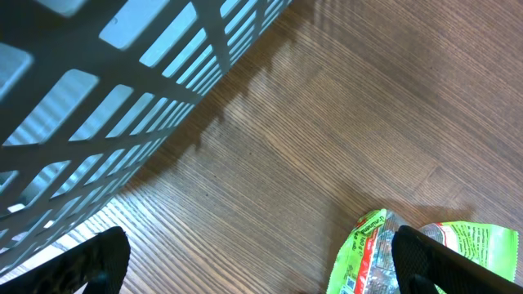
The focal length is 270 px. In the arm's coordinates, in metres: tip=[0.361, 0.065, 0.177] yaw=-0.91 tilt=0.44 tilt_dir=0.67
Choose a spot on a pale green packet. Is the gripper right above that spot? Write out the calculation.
Pale green packet: at (485, 242)
Spot straight below the gripper: (261, 176)
Gap right in the picture ≈ 0.227 m
Gap up in the picture ≈ -0.063 m
Picture right, in the arm's axes = (cos(yaw), sin(yaw)) = (cos(-0.91), sin(-0.91)) = (0.614, -0.790)
Picture up, in the arm's axes = (-sin(yaw), cos(yaw)) = (0.790, 0.614)
Move = gap right · picture right + gap up · picture up = 0.227 · (0.614, -0.790) + (-0.063) · (0.790, 0.614) = (0.090, -0.218) m
Goal = tip + move = (0.361, 0.065) + (0.090, -0.218) = (0.451, -0.153) m
Distance to move = √(0.090² + (-0.218)²) = 0.236 m
Lined up (within 0.02 m)? 0.236 ≥ 0.02, so no
